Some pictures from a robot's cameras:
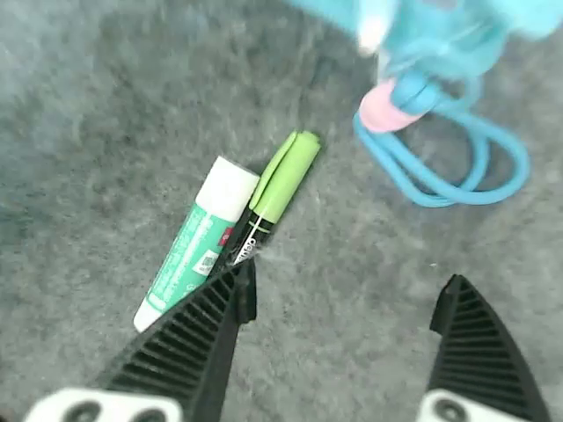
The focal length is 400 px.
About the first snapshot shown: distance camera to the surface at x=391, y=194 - 18.3 centimeters
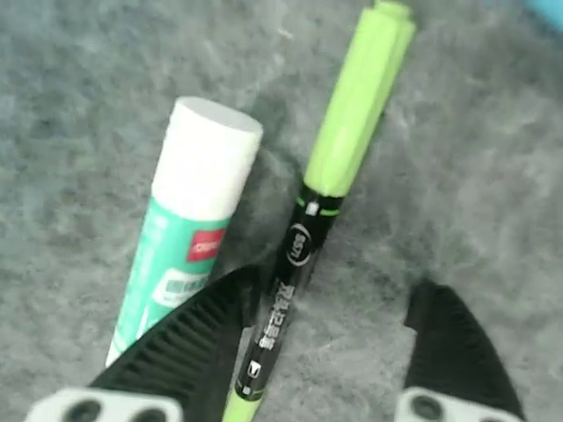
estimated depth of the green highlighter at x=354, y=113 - 9.8 centimeters
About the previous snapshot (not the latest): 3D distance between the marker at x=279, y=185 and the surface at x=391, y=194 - 5.2 centimeters
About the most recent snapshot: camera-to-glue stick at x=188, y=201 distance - 9.4 centimeters
